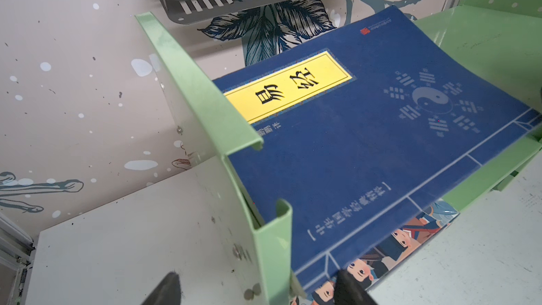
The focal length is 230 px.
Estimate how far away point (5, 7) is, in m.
0.31
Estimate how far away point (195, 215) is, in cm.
47.3
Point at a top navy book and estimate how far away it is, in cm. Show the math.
Position in the image: (378, 122)
Endpoints: (311, 39), (426, 206)
Span in the image = sqrt((426 - 311)^2 + (206 - 39)^2) = 203 px
Real span: about 13.6 cm
Depth = focal length * real span / span in the image = 230 * 13.6 / 203 = 15.4 cm
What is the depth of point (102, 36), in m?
0.37
